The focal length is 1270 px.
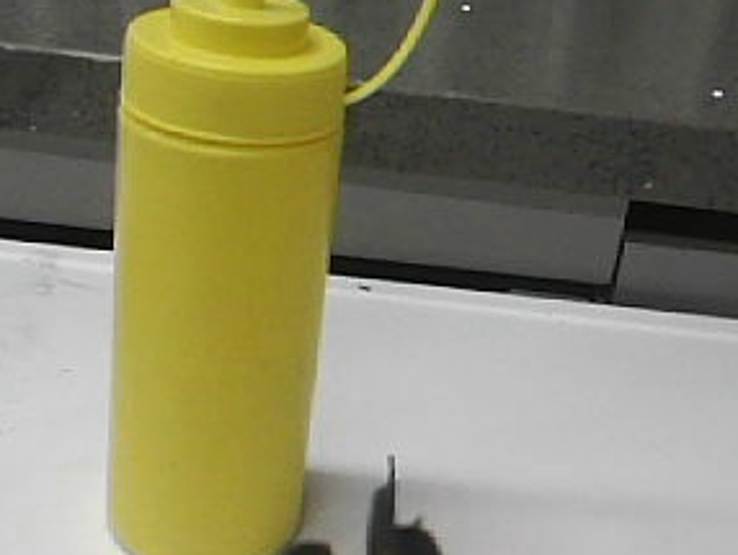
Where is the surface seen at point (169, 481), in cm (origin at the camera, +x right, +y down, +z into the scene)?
(-6.0, 6.1, 38.0)

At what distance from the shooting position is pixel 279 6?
347 mm

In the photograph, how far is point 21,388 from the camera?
0.478 metres

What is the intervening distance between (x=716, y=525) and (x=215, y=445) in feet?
0.619

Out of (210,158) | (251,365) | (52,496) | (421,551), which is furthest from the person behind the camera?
(52,496)

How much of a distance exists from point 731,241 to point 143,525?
327 mm

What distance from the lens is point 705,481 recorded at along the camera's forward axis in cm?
47.7

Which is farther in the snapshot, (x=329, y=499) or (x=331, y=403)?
(x=331, y=403)

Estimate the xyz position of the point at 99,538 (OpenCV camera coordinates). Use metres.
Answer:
(-0.086, 0.084, 0.405)

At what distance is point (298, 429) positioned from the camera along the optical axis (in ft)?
1.283

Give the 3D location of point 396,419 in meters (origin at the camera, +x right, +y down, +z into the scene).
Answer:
(0.010, 0.055, 0.491)

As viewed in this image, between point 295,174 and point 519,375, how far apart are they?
21.8cm

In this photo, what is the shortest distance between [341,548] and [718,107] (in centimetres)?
28.7

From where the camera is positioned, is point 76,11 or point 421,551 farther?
point 76,11

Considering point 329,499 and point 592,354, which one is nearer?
point 329,499

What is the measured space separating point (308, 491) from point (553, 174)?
20.0 cm

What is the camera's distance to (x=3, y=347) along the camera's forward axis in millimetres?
503

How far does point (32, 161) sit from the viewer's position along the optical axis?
22.79 inches

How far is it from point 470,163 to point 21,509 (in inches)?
9.93

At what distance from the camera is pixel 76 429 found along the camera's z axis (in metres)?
0.458

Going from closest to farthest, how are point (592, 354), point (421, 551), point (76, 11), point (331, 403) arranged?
1. point (421, 551)
2. point (331, 403)
3. point (592, 354)
4. point (76, 11)

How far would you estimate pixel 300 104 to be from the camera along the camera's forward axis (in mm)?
334

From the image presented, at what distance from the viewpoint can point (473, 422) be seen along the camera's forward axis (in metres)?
0.496
